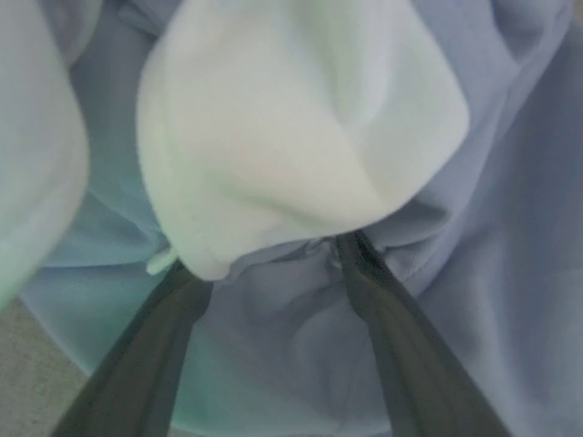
Can you tell how far point (362, 241) is from the camera, in centimetres? Leave out the unit.
Answer:
9.2
Point (424, 347) and point (26, 323): which of them is farther from the lens?
Answer:
point (26, 323)
Along the viewing direction, how far away is point (424, 365), in centimetres? Leave out the unit.
Answer:
6.1
Can you tell how far point (393, 302) is from the camera, in centimetres? Leave out the unit.
Answer:
7.3
From point (424, 347), how far is point (424, 365), in centimetres? Leave out the unit.
Answer:
0.4
Any idea how far point (26, 323) is from point (393, 302), in centimetres? Leave out the unit.
Answer:
11.3
